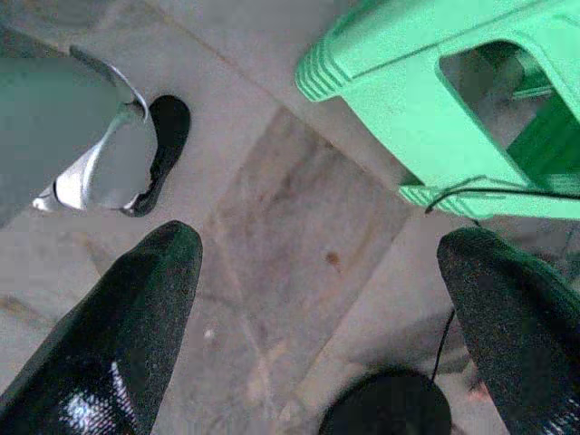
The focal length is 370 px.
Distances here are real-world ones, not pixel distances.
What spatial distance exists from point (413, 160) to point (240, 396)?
0.517 metres

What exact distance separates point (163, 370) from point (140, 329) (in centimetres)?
1.7

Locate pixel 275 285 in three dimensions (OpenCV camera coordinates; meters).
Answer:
(-0.027, 0.128, 0.645)

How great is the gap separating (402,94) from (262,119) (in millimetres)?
278

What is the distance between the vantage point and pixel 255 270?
633 mm

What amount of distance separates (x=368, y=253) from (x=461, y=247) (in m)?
0.595

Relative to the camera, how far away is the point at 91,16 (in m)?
0.513

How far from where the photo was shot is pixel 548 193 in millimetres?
339

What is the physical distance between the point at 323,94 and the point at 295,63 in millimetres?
88

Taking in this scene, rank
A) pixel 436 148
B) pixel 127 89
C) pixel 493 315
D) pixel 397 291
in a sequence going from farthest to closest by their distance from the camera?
pixel 397 291
pixel 436 148
pixel 127 89
pixel 493 315

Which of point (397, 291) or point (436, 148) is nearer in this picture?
point (436, 148)

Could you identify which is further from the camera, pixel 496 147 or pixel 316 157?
pixel 316 157

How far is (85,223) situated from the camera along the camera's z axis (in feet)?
1.842

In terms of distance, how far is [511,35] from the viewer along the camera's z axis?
0.758 feet

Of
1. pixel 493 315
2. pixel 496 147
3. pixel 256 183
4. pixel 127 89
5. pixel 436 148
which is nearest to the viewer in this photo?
pixel 493 315

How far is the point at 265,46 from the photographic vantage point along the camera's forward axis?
56.9 cm

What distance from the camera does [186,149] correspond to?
1.888 feet

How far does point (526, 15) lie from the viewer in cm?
21.3

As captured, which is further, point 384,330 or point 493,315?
point 384,330

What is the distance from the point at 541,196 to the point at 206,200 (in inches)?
17.87

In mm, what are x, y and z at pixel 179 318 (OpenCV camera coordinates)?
(-26, 24, 84)

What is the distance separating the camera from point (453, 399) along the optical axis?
77.3cm

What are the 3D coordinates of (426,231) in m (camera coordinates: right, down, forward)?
(0.258, 0.034, 0.688)
